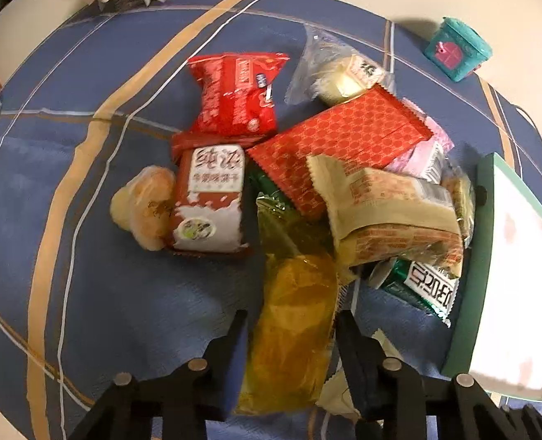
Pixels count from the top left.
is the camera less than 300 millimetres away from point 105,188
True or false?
True.
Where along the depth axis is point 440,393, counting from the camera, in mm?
About 54 millimetres.
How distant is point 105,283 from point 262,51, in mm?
About 281 millimetres.
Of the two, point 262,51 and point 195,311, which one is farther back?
Point 262,51.
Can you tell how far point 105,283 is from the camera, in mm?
About 159 millimetres.
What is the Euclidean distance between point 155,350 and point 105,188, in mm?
About 136 millimetres.
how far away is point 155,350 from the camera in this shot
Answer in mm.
About 148 millimetres.
